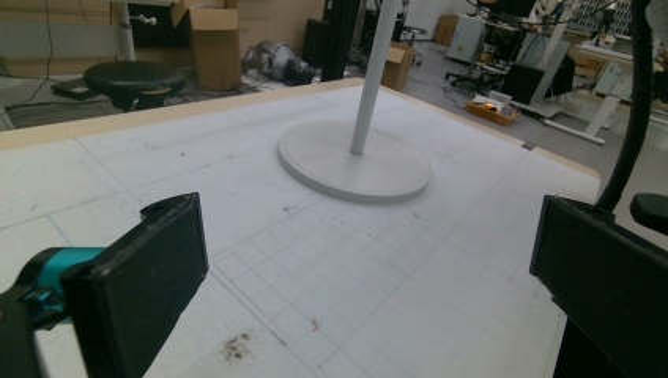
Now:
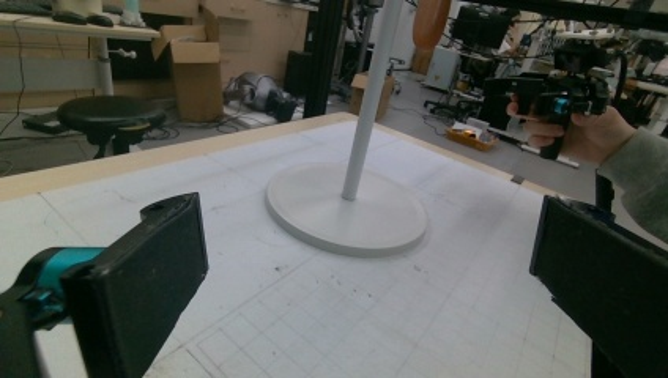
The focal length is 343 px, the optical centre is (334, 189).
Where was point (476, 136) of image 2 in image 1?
[497, 109]
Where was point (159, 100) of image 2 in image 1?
[179, 68]
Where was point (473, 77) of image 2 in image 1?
[498, 49]
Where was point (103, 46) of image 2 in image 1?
[124, 12]
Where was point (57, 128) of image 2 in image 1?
[83, 94]
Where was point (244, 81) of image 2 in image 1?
[263, 49]
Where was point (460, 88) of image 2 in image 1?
[484, 61]
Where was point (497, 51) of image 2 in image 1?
[525, 19]
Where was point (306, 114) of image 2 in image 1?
[322, 81]
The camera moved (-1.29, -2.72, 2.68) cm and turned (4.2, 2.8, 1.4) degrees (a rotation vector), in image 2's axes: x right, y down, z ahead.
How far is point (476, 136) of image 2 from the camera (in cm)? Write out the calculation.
Match in image 1: (497, 109)
Lens distortion: small
With the camera's turn undone = (497, 109) rotated by (-4.2, -2.8, -1.4) degrees = (473, 133)
Parallax in x = 473 - 476 = -3 px, too small to triangulate
Estimated depth ~ 295.3 cm
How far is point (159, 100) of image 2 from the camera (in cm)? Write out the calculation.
Match in image 1: (179, 68)
Lens distortion: small
With the camera's turn undone = (179, 68) rotated by (-4.2, -2.8, -1.4) degrees = (160, 97)
Parallax in y = 97 - 100 = -3 px, too small to triangulate
Estimated depth ~ 235.9 cm
